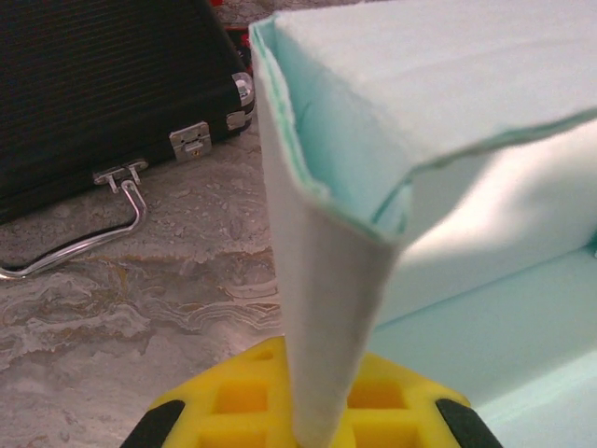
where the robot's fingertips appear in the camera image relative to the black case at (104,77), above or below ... below
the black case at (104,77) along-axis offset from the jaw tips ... 169 millimeters
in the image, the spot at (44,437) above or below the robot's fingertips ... below
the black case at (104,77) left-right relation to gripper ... left
